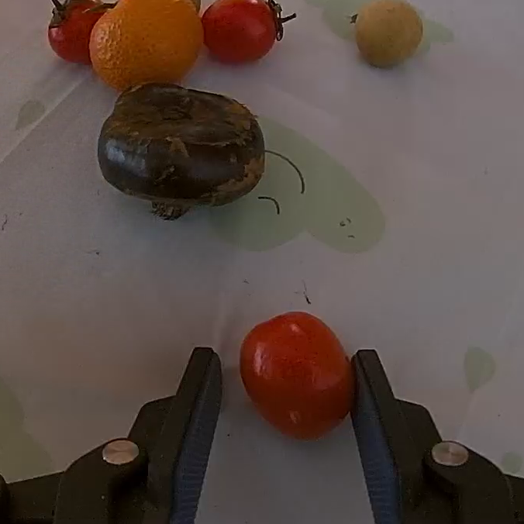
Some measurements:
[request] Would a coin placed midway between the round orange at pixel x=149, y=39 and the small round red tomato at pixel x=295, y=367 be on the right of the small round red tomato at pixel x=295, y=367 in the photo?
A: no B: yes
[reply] A
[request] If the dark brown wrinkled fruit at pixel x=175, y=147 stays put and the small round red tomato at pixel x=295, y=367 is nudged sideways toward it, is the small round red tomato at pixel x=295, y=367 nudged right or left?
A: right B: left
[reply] B
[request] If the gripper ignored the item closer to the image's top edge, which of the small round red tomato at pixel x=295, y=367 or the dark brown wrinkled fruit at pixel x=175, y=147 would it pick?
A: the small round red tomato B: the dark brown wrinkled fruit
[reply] A
